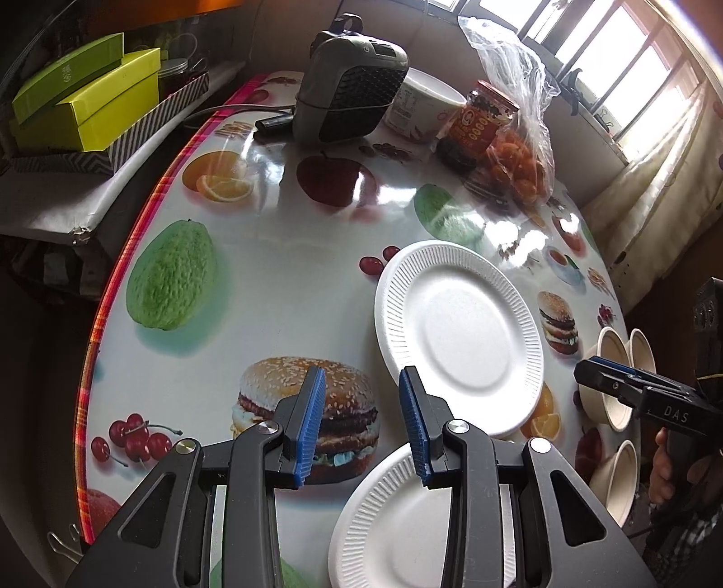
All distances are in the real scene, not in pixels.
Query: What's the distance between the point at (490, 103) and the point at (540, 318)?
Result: 266 mm
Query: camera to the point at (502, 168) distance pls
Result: 345 mm
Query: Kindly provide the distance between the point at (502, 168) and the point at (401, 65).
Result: 227 mm
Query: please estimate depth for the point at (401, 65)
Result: 204 mm
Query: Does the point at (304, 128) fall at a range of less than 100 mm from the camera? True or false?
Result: false
